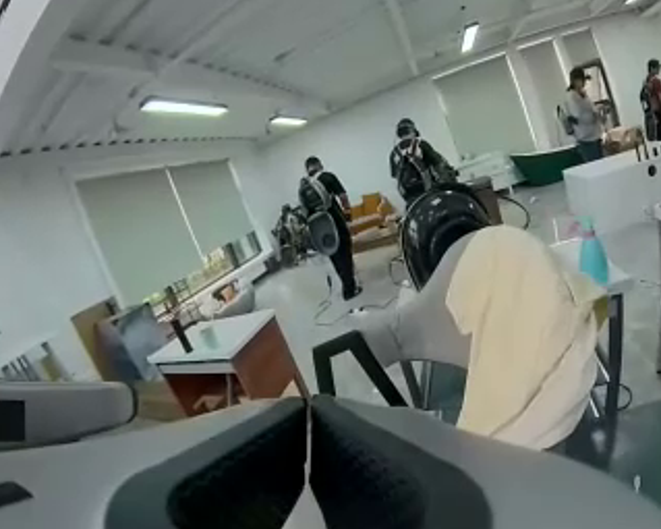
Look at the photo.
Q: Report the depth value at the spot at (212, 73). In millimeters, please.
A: 2816 millimeters
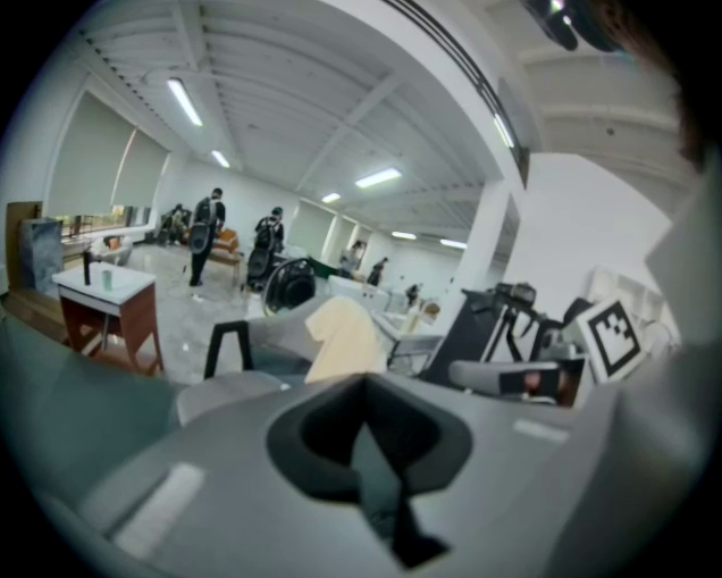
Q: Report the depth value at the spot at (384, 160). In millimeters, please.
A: 2422 millimeters
